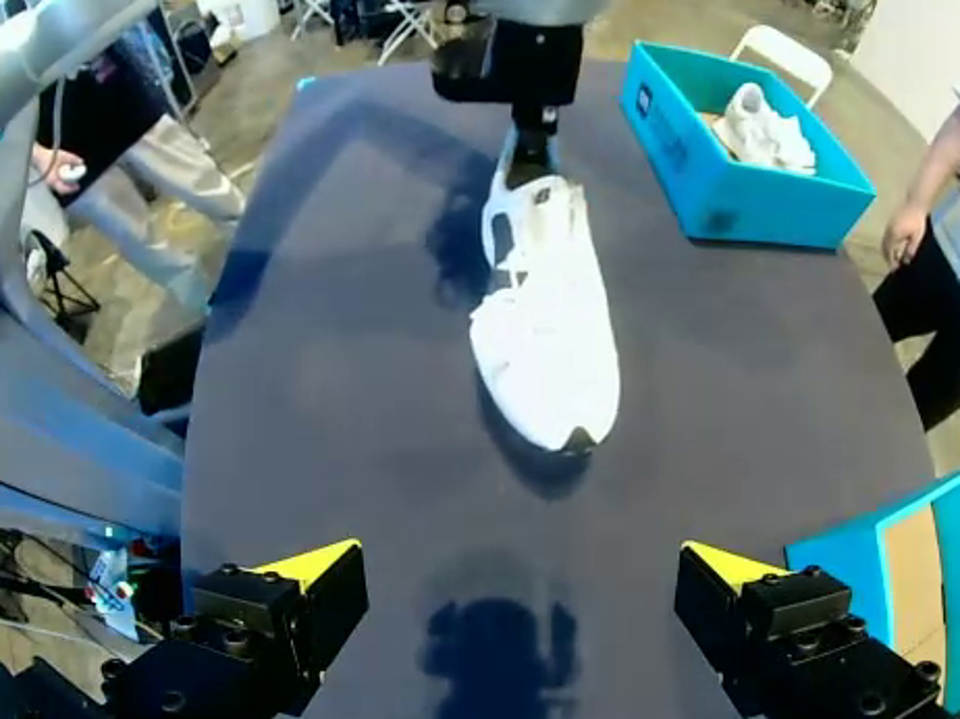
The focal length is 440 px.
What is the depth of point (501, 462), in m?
0.411
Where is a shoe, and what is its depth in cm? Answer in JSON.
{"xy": [543, 337], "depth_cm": 31.0}
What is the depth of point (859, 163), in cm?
209.5
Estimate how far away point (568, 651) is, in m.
0.343
